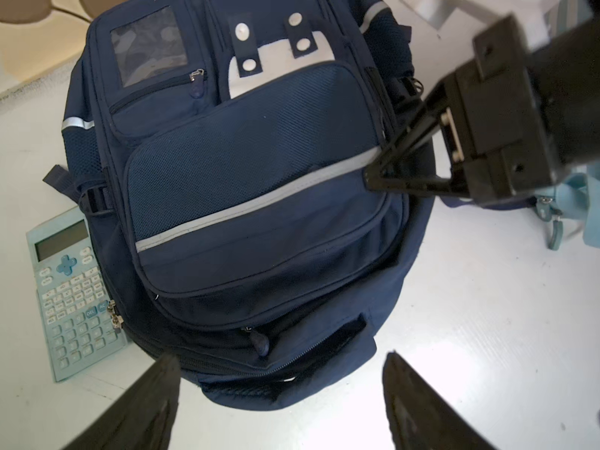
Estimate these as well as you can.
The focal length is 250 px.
Input: Gripper's trailing side when heading for the calculator near (84, 336), camera view: left or right? Answer in JSON.
Output: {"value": "right"}
Input: With a horizontal ruler's zero at the left edge of the photo, which has the larger reading, the calculator near (84, 336) or the zipper near (194, 78)? Answer in JSON.
Output: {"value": "the zipper"}
Input: Relative to the zipper near (194, 78), is a rightward gripper move in the camera view a move toward or away from it? Answer in JSON.
Output: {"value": "away from"}
